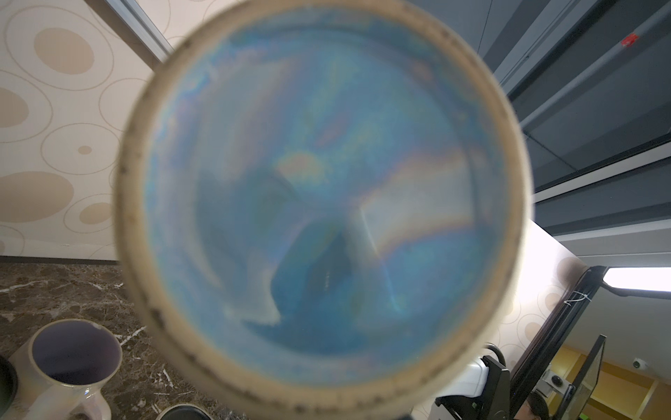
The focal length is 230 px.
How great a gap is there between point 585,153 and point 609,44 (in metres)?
0.953

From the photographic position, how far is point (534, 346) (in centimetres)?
70.5

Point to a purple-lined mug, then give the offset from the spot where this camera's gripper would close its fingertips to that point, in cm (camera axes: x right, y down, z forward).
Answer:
[73, 352], offset (-32.7, 11.6, 20.1)

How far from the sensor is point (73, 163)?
16.58 inches

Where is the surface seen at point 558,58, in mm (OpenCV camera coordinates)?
(1957, -1234, 2026)

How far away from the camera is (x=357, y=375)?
0.246 feet

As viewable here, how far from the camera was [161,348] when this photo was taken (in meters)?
0.070

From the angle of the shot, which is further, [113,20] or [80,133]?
[80,133]

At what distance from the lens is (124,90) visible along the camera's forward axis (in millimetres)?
407

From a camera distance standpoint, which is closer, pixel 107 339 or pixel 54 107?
pixel 107 339

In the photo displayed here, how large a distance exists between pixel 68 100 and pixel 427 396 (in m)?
0.568

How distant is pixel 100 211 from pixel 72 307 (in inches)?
7.44

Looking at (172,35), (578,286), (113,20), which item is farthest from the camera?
(578,286)

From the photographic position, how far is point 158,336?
0.070m

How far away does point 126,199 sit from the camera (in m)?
0.076

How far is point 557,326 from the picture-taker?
2.283 feet

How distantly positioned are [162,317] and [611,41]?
290.3 cm

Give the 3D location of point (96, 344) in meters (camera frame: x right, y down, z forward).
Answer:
(-0.305, 0.162, 0.302)
